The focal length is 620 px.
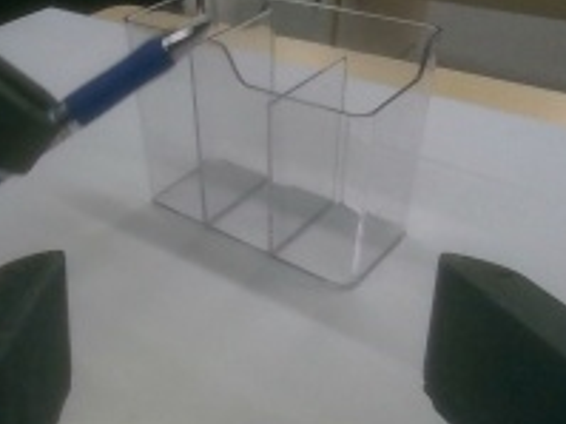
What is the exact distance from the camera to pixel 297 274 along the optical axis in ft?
0.96

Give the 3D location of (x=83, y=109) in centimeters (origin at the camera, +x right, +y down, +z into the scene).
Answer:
(-6.5, -3.4, 19.8)

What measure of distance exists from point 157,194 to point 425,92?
14.6cm

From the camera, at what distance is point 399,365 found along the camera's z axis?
24.9 cm

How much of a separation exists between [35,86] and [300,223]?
0.13m

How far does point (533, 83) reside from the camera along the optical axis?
2.08 meters

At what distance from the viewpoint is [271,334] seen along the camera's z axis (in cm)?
26.0

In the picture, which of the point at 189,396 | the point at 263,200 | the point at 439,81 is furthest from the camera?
the point at 439,81

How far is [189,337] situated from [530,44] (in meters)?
2.35

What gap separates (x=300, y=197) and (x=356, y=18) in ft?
0.27

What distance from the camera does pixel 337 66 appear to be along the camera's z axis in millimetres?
294

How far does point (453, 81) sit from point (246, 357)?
34.8 cm

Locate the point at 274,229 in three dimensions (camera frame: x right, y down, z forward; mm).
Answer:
(-5, 8, 289)

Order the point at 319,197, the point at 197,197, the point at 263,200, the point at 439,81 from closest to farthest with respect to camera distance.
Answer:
the point at 319,197 → the point at 263,200 → the point at 197,197 → the point at 439,81

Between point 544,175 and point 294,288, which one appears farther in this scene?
point 544,175

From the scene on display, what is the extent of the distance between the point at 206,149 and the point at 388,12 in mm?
1865

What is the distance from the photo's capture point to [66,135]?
0.657 ft

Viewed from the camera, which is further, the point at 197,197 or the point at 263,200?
the point at 197,197

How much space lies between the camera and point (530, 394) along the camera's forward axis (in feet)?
0.26

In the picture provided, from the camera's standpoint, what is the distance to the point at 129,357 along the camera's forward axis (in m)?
0.25

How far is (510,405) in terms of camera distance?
8.4 centimetres

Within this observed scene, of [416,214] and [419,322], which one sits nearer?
[419,322]

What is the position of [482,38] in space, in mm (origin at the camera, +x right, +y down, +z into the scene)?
(699, -618, 2384)
